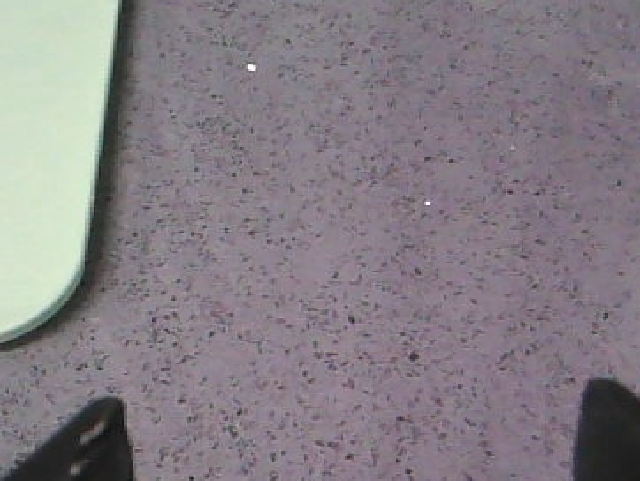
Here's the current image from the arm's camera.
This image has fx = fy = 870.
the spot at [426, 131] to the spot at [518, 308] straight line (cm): 9.4
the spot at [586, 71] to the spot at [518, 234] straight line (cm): 10.1
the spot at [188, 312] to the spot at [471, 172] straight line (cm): 12.9
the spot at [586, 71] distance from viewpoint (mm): 394
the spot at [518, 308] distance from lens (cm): 32.2
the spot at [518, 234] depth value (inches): 13.4
